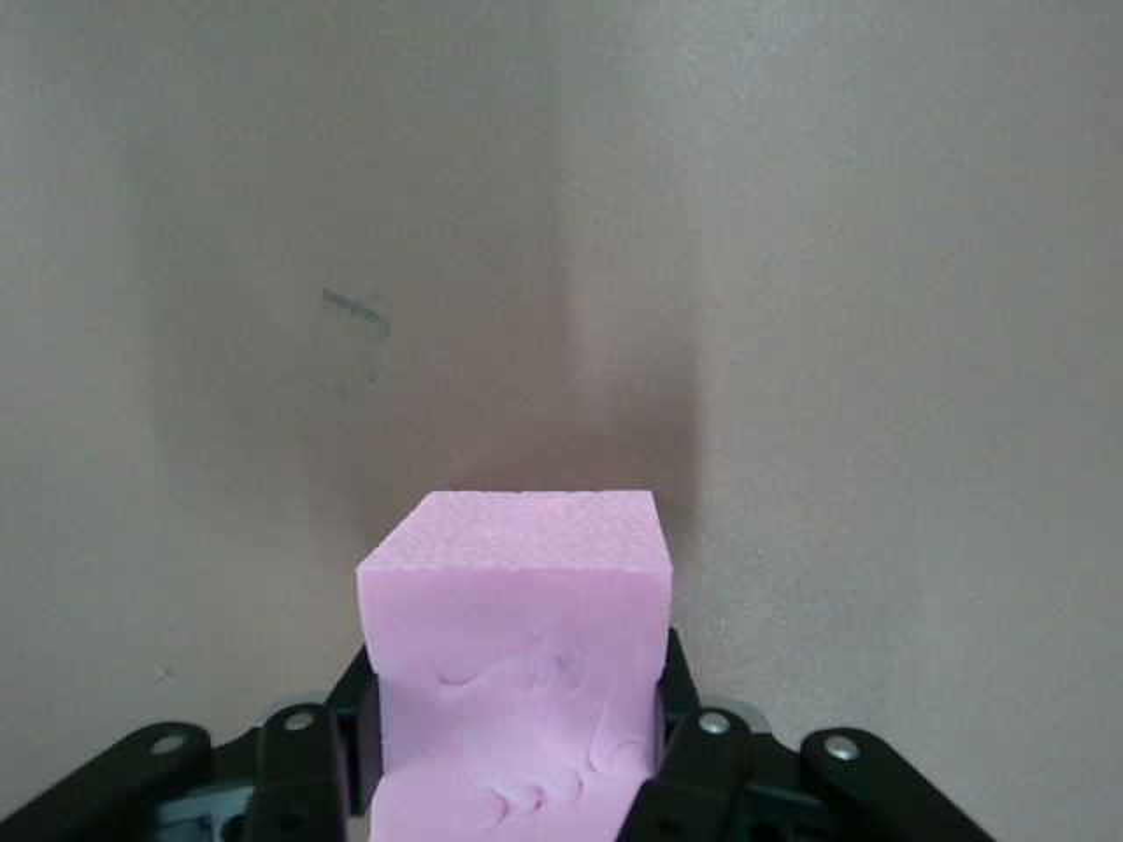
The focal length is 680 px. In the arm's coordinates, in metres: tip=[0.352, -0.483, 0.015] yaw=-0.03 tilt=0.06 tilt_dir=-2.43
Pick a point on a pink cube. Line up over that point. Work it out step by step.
Pink cube: pixel (520, 676)
Where the gripper would land: (524, 685)
Error right in the picture: about 0.002 m
Error up in the picture: about 0.020 m
Picture right, in the arm's axes = (cos(yaw), sin(yaw)) = (cos(-0.03), sin(-0.03)) = (1.000, -0.030)
Picture up, in the arm's axes = (-sin(yaw), cos(yaw)) = (0.030, 1.000)
Move = error right * picture right + error up * picture up = 0.002 * (1.000, -0.030) + 0.020 * (0.030, 1.000) = (0.003, 0.020) m
New position = tip + move = (0.352, -0.483) + (0.003, 0.020) = (0.355, -0.463) m
Distance to move = sqrt(0.003^2 + 0.020^2) = 0.02022 m
Lined up before the move (within 0.02 m)? 0.02022 >= 0.02, so no
